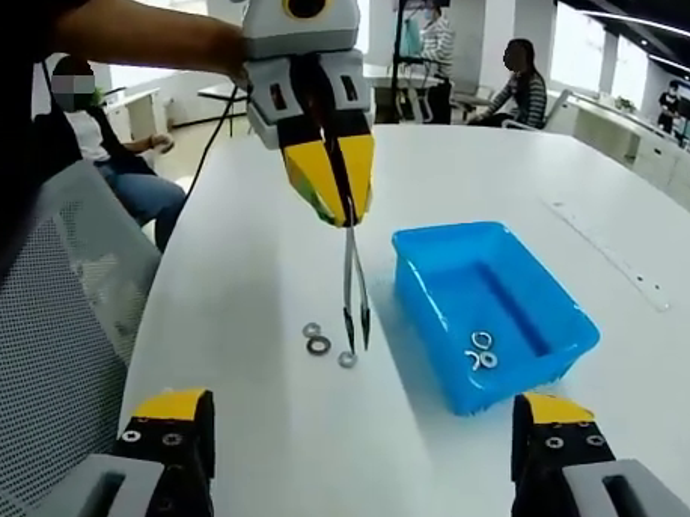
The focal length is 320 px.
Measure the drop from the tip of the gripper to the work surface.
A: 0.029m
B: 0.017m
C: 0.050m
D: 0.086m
D
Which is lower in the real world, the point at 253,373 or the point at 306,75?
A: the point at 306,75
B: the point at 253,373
B
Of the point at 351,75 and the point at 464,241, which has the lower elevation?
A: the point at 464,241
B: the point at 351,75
A
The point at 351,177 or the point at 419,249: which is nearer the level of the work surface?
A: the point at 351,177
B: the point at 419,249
B
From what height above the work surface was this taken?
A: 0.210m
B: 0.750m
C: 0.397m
A
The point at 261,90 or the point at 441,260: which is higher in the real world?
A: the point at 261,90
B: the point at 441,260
A
